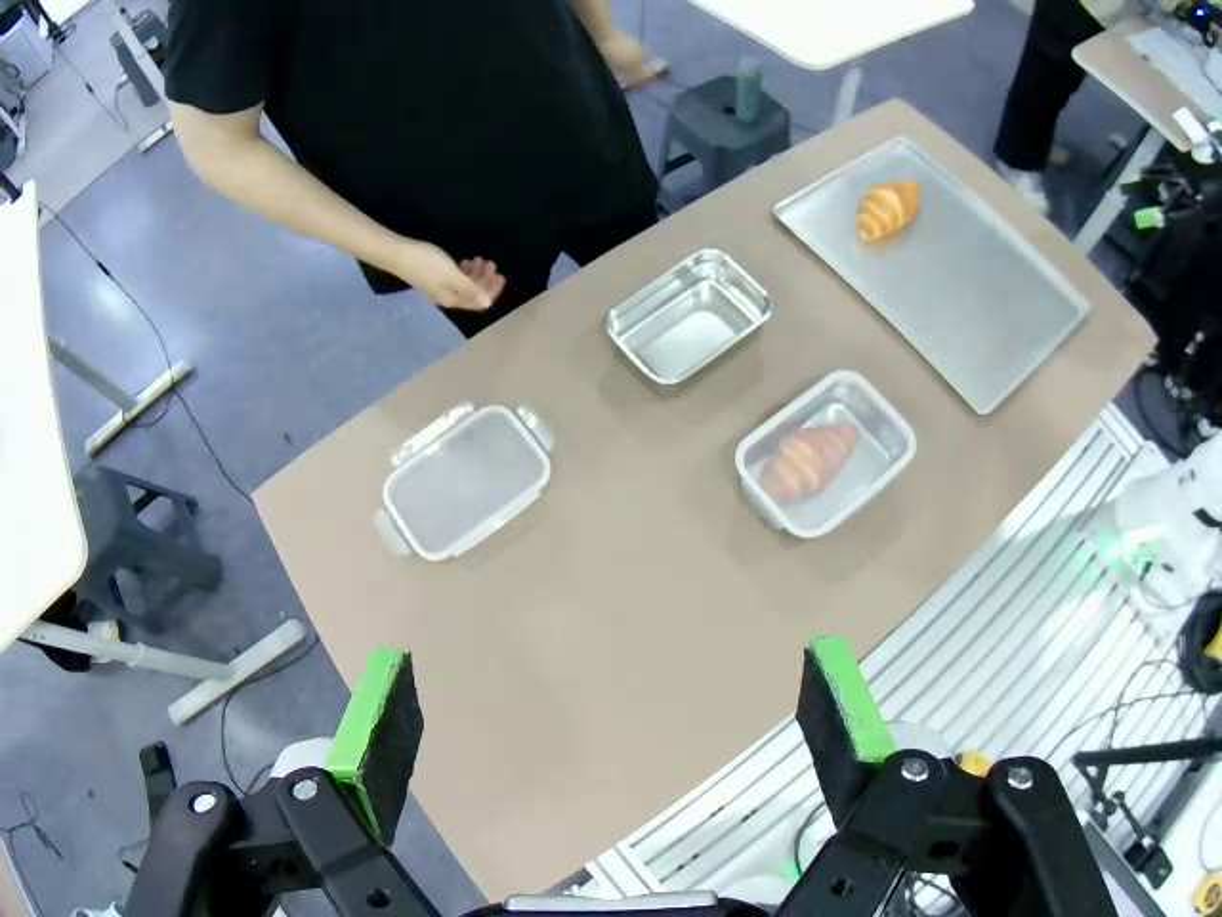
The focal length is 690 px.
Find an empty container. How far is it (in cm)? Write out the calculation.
Location: (688, 316)
Edges: (628, 358), (749, 275)
Span in pixels = √((749 − 628)² + (358 − 275)²) = 147 px
Physical span ≈ 18.6 cm
Depth = focal length × physical span ÷ span in pixels = 690 × 18.6 ÷ 147 = 87.3 cm
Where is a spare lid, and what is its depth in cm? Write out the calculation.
Location: (463, 480)
Edges: (393, 527), (531, 430)
Span in pixels = √((531 − 393)² + (527 − 430)²) = 169 px
Physical span ≈ 19.8 cm
Depth = focal length × physical span ÷ span in pixels = 690 × 19.8 ÷ 169 = 80.8 cm
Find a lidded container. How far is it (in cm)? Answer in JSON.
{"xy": [825, 457], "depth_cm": 78.0}
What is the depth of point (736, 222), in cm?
92.2
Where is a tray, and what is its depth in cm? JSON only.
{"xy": [955, 268], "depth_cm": 87.5}
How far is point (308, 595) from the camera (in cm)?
76.3
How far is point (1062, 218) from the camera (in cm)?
200.6
